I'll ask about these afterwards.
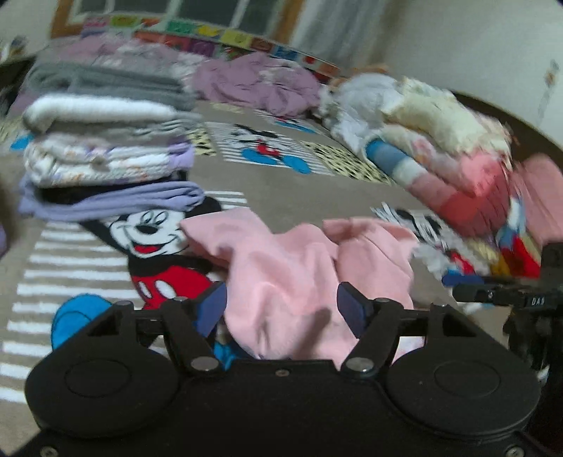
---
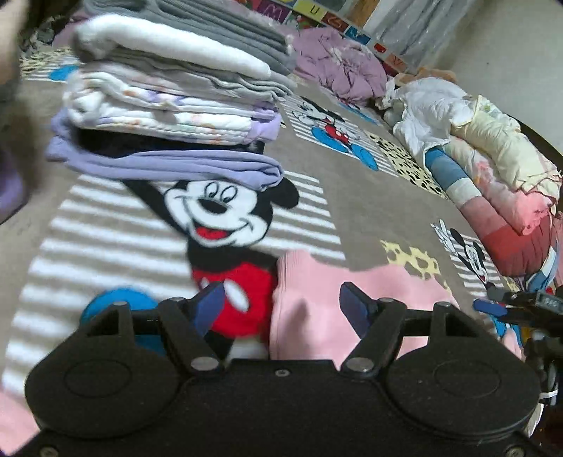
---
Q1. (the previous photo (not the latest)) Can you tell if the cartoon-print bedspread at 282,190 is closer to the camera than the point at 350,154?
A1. yes

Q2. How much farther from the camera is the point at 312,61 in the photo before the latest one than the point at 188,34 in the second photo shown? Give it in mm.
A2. 1308mm

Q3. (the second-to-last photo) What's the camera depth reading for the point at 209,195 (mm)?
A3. approx. 400mm

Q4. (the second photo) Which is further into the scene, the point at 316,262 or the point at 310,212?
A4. the point at 310,212

